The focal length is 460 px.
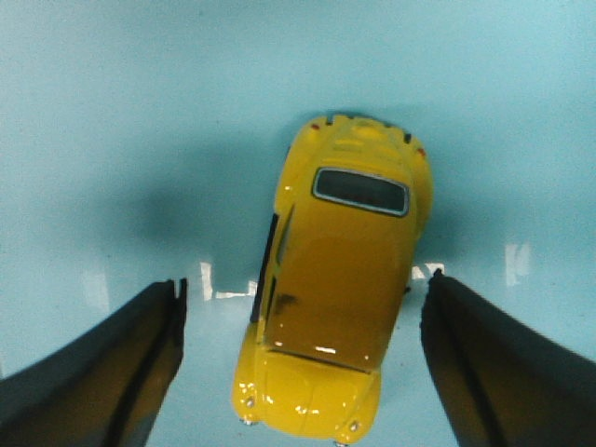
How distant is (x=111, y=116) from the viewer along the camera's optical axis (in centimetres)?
15.9

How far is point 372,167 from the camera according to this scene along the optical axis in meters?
0.128

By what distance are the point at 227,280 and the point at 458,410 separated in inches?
3.59

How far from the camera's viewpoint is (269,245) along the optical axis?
0.157m

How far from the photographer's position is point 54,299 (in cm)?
16.8

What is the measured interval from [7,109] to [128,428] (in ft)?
0.409

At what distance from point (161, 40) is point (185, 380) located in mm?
122

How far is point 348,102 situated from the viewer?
0.512 feet

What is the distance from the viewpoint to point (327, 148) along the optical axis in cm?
13.4

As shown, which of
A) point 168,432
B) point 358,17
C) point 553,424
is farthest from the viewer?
point 168,432

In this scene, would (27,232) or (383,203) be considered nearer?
(383,203)

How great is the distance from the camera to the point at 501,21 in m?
0.151

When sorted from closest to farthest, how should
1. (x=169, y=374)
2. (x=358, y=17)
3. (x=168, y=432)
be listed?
(x=169, y=374) < (x=358, y=17) < (x=168, y=432)

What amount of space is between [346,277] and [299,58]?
7.7 cm

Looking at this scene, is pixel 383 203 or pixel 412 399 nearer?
pixel 383 203

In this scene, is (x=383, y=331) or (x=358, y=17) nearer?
(x=383, y=331)

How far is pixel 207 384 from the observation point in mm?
171

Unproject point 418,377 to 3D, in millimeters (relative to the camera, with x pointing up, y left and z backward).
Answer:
(-64, -44, -168)

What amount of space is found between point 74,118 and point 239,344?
0.324 ft

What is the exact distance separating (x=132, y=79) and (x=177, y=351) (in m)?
0.094

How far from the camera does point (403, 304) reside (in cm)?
16.5

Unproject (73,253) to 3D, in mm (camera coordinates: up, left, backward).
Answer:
(-18, 81, -165)

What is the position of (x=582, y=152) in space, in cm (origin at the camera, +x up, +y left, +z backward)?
(1.7, -9.6, -15.6)
